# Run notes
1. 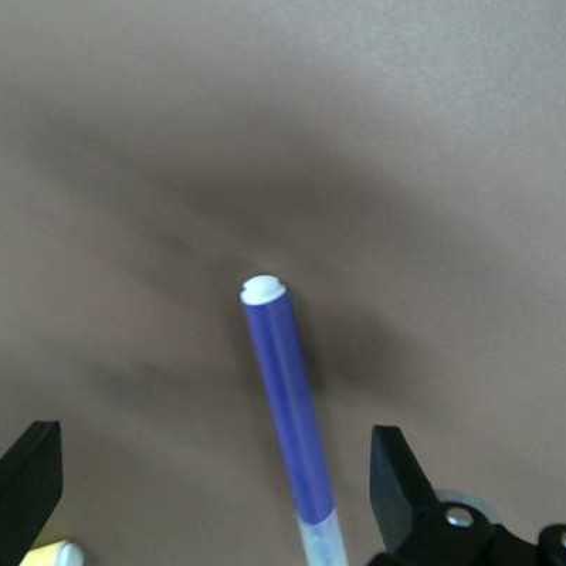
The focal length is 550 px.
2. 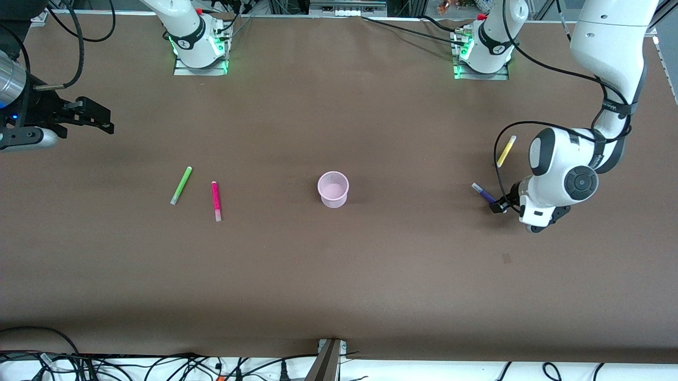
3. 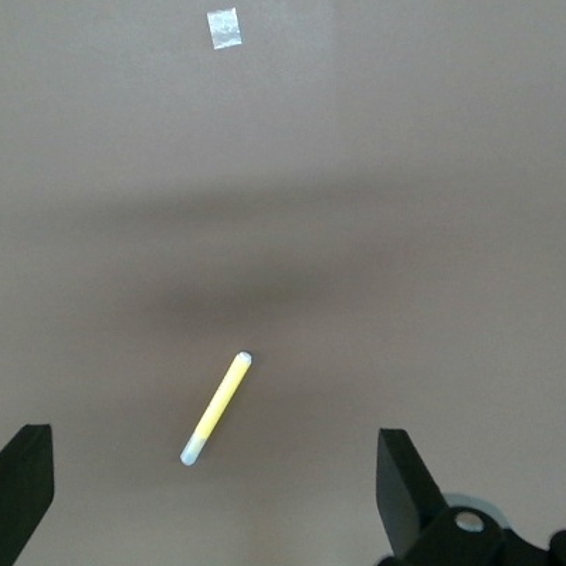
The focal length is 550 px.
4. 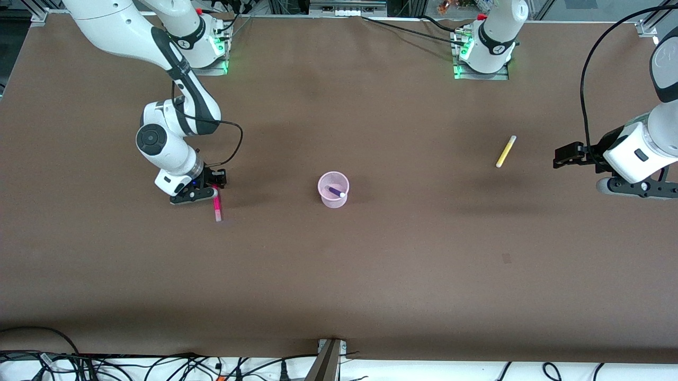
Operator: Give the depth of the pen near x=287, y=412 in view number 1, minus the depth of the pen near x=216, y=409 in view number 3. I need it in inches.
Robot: -13.2 in
